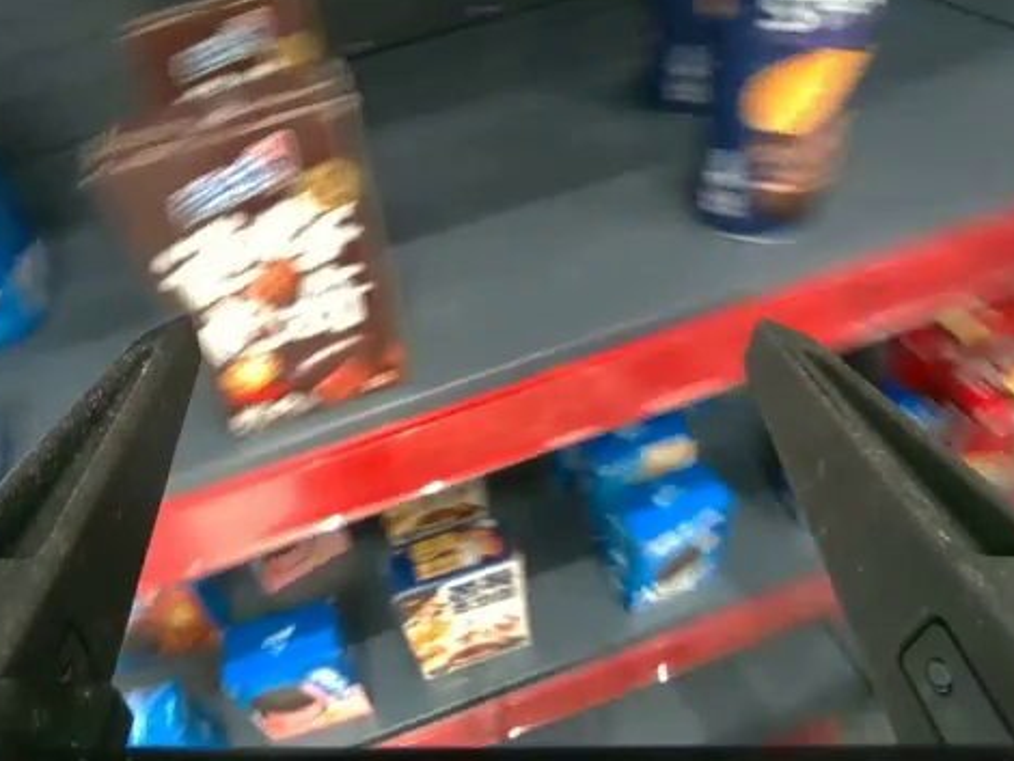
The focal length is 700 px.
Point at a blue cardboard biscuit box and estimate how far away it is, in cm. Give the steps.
Position in the image: (290, 678)
Edges: (227, 692), (345, 656)
Span in the image = √((345 - 227)² + (692 - 656)²) = 123 px
Physical span ≈ 9.5 cm
Distance from the camera = focal length · physical span / span in the image = 700 · 9.5 / 123 = 54.1 cm
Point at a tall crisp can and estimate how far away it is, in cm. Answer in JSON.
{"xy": [797, 42], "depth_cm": 30.4}
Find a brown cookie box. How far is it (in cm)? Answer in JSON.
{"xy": [231, 182], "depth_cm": 25.7}
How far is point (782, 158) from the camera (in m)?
0.34
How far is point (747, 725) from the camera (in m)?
0.87
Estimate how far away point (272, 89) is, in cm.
26.2
